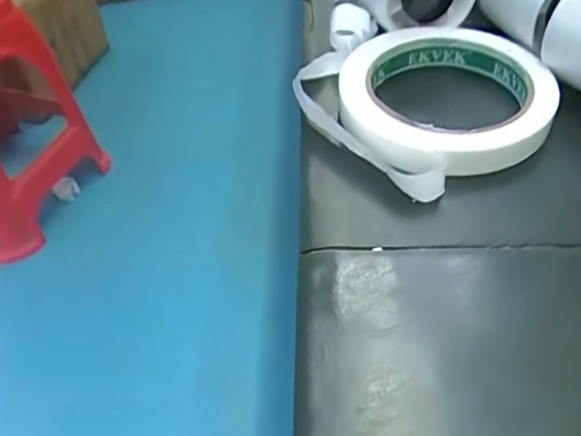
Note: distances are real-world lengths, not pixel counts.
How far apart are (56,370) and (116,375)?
12.5cm

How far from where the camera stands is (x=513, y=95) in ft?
1.041

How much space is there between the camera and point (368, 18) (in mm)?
338

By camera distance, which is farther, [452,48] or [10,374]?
[10,374]

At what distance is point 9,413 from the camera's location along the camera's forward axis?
4.105 ft

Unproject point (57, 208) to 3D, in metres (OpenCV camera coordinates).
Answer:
(-0.492, -0.020, 1.251)

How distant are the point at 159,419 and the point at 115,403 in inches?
4.08

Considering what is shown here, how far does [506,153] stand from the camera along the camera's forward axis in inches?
10.30

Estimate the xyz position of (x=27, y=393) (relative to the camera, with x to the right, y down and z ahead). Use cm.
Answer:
(-56.4, 37.6, 125.6)

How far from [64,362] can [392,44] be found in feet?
3.794

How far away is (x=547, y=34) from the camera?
0.941 ft

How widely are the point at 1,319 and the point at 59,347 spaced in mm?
130

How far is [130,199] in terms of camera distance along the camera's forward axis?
126.3 centimetres

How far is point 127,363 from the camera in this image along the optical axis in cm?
126.2

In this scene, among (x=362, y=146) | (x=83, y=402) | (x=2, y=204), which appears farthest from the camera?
(x=83, y=402)

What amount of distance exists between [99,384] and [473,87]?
1.151 metres

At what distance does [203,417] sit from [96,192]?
0.538m

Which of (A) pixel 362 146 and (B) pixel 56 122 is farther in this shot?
(B) pixel 56 122

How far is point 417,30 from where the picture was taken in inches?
12.95

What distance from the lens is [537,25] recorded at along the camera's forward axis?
0.957 feet

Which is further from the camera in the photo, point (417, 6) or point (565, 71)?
point (417, 6)

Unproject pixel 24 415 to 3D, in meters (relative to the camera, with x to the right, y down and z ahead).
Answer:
(-0.569, 0.423, 1.250)

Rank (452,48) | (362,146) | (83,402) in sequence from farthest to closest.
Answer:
(83,402)
(452,48)
(362,146)
